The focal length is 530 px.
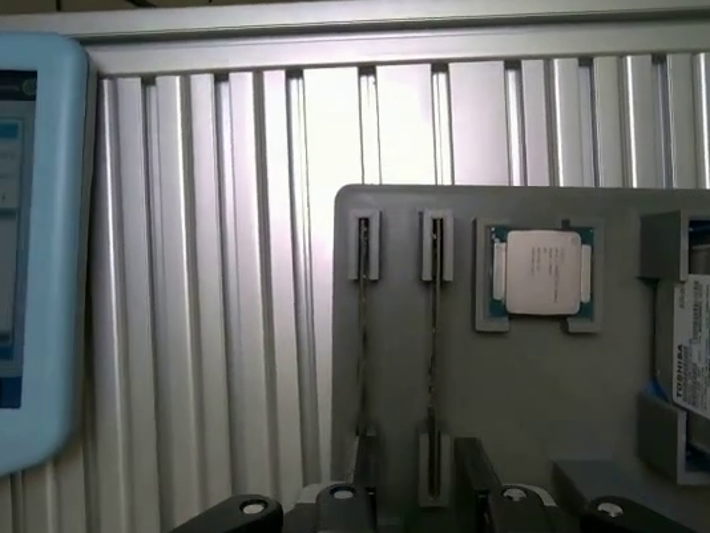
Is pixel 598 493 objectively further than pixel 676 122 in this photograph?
No

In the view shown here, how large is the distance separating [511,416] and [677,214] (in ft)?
0.422

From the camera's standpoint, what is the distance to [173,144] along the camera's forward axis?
289 mm

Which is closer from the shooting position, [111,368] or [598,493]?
[598,493]

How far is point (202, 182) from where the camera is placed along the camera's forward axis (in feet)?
0.951

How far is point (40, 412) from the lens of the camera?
0.834 feet

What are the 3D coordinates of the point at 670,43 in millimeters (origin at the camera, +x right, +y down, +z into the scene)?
(173, -123, 275)

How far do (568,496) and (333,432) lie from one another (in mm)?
123

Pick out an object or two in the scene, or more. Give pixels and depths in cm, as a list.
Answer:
- grey parts holder (485, 382): 27.4 cm
- slatted metal table (245, 302): 28.9 cm
- processor chip (545, 273): 25.8 cm
- light-blue tablet (5, 251): 26.0 cm

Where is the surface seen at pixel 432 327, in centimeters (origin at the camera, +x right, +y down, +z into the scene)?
(4.1, 3.2, 27.2)

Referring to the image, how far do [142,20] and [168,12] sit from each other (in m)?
0.015

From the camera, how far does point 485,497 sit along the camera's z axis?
0.349ft

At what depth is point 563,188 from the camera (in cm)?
27.2

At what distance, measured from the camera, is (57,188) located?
0.841 ft

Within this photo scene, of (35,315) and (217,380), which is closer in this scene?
(35,315)

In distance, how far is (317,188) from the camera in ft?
0.937

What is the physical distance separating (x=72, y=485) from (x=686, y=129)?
39.0 cm

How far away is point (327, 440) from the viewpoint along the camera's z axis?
0.939 feet
